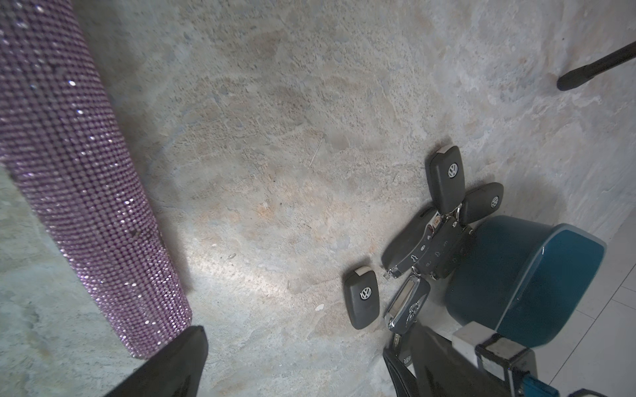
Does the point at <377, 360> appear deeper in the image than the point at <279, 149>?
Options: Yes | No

Yes

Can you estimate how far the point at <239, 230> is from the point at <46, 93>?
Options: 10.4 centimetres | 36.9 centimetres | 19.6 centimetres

10.4 centimetres

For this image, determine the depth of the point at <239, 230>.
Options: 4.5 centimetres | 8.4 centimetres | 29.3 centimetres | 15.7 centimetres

15.7 centimetres

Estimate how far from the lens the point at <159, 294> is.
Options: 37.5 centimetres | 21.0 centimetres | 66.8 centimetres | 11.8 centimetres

11.8 centimetres

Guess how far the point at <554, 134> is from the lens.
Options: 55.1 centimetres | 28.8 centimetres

28.8 centimetres

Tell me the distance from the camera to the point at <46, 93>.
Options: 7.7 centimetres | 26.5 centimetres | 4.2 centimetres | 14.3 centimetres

7.7 centimetres

